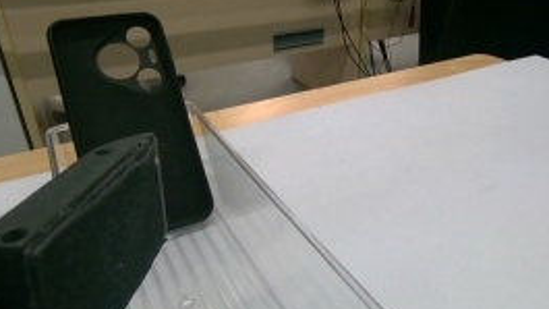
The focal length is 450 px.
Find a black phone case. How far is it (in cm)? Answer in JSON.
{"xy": [131, 113], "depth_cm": 32.5}
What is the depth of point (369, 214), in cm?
34.6
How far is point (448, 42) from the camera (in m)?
1.602
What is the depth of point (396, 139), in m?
0.456
